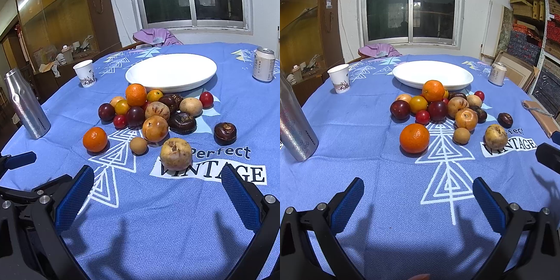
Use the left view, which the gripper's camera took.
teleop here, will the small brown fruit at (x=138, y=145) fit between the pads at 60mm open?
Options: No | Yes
Yes
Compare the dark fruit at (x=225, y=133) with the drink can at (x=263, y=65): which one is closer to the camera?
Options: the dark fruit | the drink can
the dark fruit
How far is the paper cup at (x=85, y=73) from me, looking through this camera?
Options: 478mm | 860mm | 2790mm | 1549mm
478mm
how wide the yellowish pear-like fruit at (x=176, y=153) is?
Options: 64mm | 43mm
43mm
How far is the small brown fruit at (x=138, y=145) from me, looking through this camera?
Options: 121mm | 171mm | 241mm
241mm
